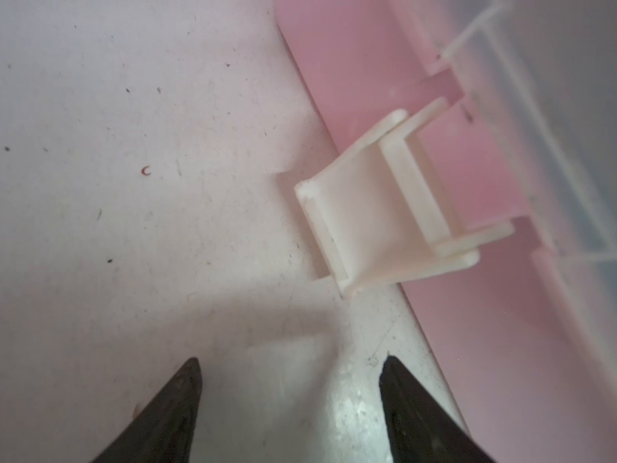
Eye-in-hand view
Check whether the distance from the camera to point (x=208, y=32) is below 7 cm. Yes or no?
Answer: no
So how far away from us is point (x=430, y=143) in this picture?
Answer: 8.1 cm or so.
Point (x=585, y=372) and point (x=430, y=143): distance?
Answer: Approximately 7.1 cm.
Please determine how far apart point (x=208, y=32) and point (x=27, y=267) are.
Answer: Approximately 12.5 cm.
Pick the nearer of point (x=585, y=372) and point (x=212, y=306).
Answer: Point (x=585, y=372) sits closer.
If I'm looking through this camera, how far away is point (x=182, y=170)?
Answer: Somewhere near 10.9 cm.
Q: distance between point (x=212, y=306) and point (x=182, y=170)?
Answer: Looks like 5.6 cm.
